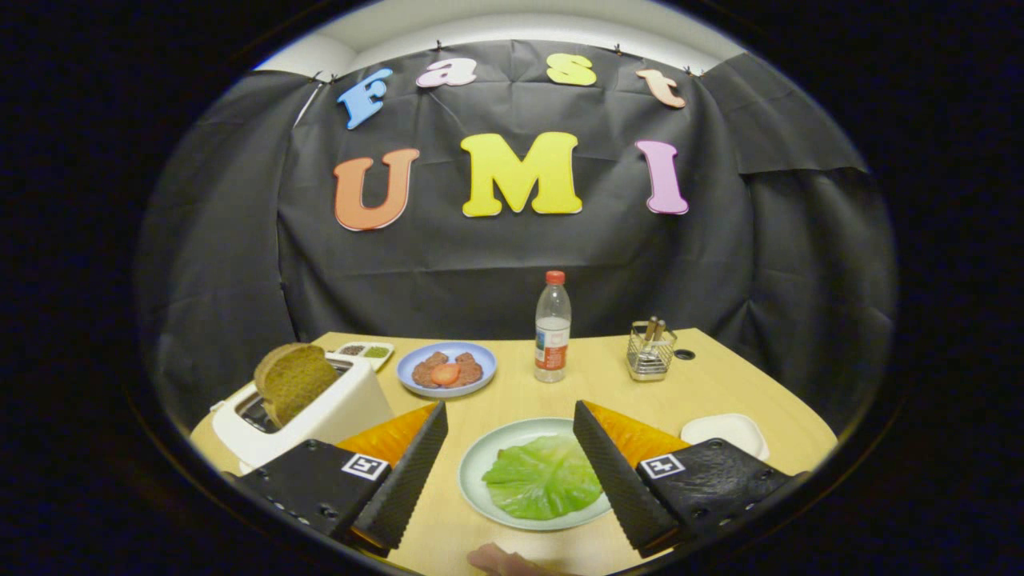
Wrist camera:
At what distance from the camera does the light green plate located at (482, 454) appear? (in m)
Approximately 0.259 m
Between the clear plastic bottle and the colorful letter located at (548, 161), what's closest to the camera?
The clear plastic bottle
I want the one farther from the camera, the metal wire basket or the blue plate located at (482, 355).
The blue plate
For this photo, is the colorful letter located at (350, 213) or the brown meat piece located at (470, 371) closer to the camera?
The brown meat piece
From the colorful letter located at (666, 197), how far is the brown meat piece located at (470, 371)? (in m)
Approximately 0.833 m
